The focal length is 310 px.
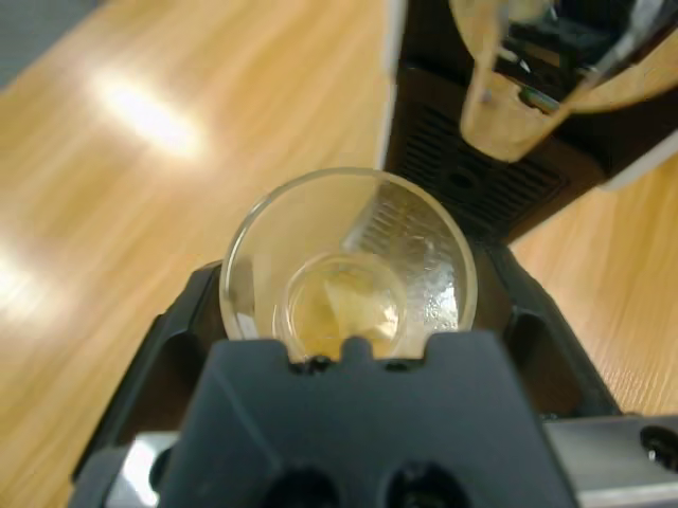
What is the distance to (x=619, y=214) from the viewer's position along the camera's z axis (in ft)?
0.806

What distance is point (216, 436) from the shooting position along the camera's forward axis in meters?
0.046

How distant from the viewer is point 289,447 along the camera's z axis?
0.146 ft

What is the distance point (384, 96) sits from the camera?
266 millimetres

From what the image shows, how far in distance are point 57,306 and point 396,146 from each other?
0.782 feet

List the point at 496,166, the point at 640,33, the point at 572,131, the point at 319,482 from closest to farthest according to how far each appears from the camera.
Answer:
the point at 319,482 < the point at 640,33 < the point at 572,131 < the point at 496,166

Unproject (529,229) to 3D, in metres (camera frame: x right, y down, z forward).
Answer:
(0.092, -0.023, 0.158)

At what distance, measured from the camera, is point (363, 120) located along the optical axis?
259 millimetres

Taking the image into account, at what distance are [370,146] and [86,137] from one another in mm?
223

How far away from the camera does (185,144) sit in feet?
0.803

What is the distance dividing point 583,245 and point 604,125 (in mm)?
174

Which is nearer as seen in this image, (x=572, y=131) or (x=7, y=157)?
(x=572, y=131)

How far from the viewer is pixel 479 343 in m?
0.057

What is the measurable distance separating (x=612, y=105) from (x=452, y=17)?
0.052 m

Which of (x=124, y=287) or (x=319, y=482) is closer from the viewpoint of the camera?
(x=319, y=482)

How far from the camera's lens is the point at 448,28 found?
0.096 metres

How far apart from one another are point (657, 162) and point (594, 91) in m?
0.048

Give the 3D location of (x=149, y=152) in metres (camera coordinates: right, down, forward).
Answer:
(-0.151, -0.094, 0.241)

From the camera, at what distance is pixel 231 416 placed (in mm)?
48

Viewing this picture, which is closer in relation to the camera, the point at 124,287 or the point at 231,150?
the point at 124,287

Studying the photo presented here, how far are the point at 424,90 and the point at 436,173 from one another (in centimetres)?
4.4

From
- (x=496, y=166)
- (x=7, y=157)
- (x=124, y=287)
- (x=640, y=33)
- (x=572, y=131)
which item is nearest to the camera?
(x=640, y=33)

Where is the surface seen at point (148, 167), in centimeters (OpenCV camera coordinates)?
(-15.0, -8.1, 23.8)
